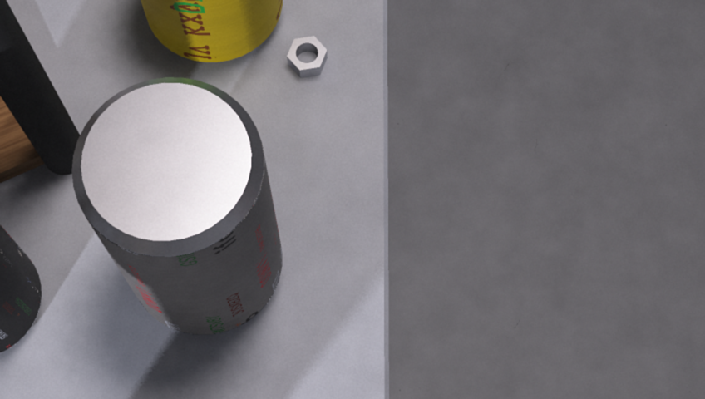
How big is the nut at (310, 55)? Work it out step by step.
Actual span ≈ 1.8 cm
Endpoints: (288, 59), (326, 53)
Span in pixels = sqrt((326 - 288)^2 + (59 - 53)^2) = 38 px
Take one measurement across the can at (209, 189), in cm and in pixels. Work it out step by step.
Actual span ≈ 6.5 cm
Endpoints: (110, 253), (264, 155)
Span in pixels = sqrt((264 - 110)^2 + (253 - 155)^2) = 183 px
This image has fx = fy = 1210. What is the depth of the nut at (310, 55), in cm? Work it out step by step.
Depth = focal length * actual span / span in pixels = 1210 * 1.8 / 38 = 57.3 cm
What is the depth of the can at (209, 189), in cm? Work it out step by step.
Depth = focal length * actual span / span in pixels = 1210 * 6.5 / 183 = 43.0 cm
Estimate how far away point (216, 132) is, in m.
0.417
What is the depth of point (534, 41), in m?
1.597
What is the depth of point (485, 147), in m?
1.546
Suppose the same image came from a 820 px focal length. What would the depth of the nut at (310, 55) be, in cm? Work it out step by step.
Depth = focal length * actual span / span in pixels = 820 * 1.8 / 38 = 38.8 cm
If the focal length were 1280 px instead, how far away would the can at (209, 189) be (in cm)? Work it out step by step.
Depth = focal length * actual span / span in pixels = 1280 * 6.5 / 183 = 45.5 cm
